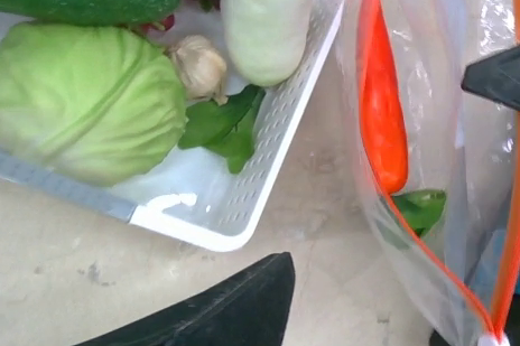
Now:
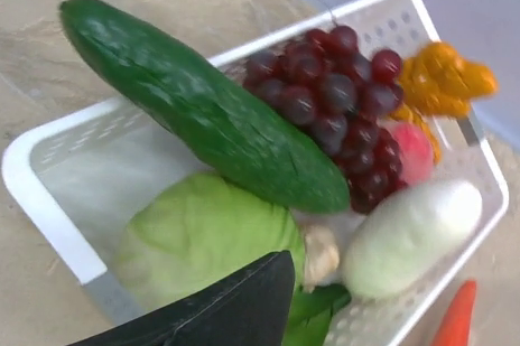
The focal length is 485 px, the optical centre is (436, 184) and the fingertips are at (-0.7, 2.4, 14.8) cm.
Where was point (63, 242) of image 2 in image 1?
out of view
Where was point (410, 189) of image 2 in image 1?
out of view
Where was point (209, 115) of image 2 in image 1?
out of view
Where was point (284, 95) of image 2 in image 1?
out of view
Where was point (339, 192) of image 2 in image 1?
out of view
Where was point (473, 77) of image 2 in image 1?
out of view
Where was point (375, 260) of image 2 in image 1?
[246, 41]
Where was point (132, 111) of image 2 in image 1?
out of view
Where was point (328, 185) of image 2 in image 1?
out of view
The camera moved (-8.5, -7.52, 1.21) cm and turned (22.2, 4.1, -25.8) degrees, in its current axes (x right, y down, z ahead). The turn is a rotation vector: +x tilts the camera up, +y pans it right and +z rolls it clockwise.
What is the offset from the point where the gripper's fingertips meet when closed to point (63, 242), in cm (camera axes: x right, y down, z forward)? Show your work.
In image 1: out of view, so can't triangulate
Depth ≈ 19.9 cm
Right of the camera ≈ -15.5 cm
Down from the camera ≈ 2.4 cm
From the fingertips = (right, down, depth) − fingertips = (-15.5, 2.4, 19.9) − (-0.7, 2.4, 14.8) = (-14.8, 0.0, 5.1) cm
Would the fingertips close on that exact spot? no
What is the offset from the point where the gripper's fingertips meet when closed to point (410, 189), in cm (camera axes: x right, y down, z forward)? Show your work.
In image 1: out of view, so can't triangulate
Depth ≈ 31.9 cm
Right of the camera = (x − centre x) × depth / focal length = (410 − 436) × 31.9 / 485 = -1.7 cm
Down from the camera = (y − centre y) × depth / focal length = (189 − 184) × 31.9 / 485 = 0.3 cm
From the fingertips = (right, down, depth) − fingertips = (-1.7, 0.3, 31.9) − (-0.7, 2.4, 14.8) = (-1.0, -2.1, 17.1) cm
Would the fingertips close on that exact spot? no
